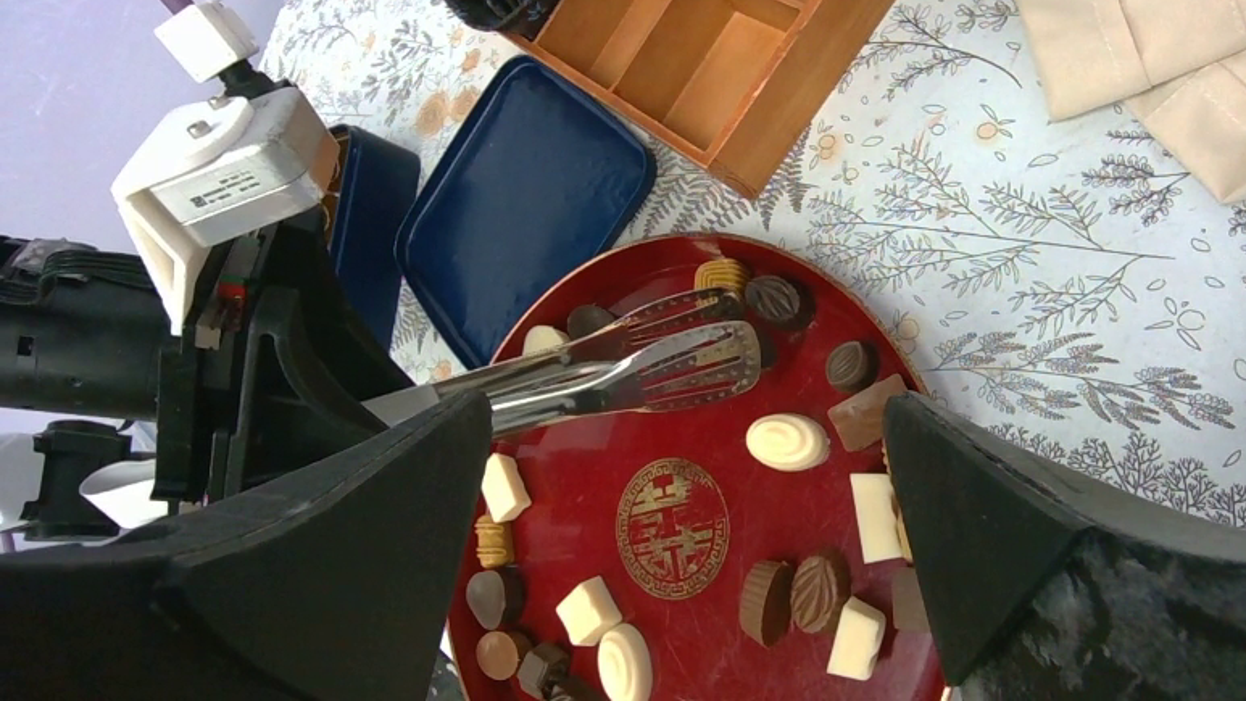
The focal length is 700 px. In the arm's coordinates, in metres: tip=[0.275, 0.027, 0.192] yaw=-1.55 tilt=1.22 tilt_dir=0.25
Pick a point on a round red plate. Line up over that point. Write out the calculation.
Round red plate: at (742, 514)
Where the gripper would land: (921, 464)
Gap right in the picture ~ -0.086 m
Gap up in the picture ~ -0.019 m
Picture right, in the arm's axes = (cos(yaw), sin(yaw)) = (cos(-1.55), sin(-1.55)) = (0.021, -1.000)
Picture up, in the arm's axes = (-sin(yaw), cos(yaw)) = (1.000, 0.021)
Move = gap right * picture right + gap up * picture up = -0.086 * (0.021, -1.000) + (-0.019) * (1.000, 0.021) = (-0.021, 0.086) m
Goal = tip + move = (0.275, 0.027) + (-0.021, 0.086) = (0.254, 0.113) m
Length of the move = sqrt((-0.021)**2 + 0.086**2) = 0.089 m
Already lined up (within 0.02 m)? 0.089 >= 0.02, so no
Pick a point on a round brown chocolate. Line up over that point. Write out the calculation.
Round brown chocolate: at (851, 363)
Where the gripper would land: (921, 464)
Gap right in the picture ~ -0.022 m
Gap up in the picture ~ 0.044 m
Picture right, in the arm's axes = (cos(yaw), sin(yaw)) = (cos(-1.55), sin(-1.55)) = (0.021, -1.000)
Picture up, in the arm's axes = (-sin(yaw), cos(yaw)) = (1.000, 0.021)
Move = gap right * picture right + gap up * picture up = -0.022 * (0.021, -1.000) + 0.044 * (1.000, 0.021) = (0.044, 0.023) m
Goal = tip + move = (0.275, 0.027) + (0.044, 0.023) = (0.319, 0.050) m
Length of the move = sqrt(0.044**2 + 0.023**2) = 0.050 m
Already lined up (within 0.02 m)? 0.050 >= 0.02, so no
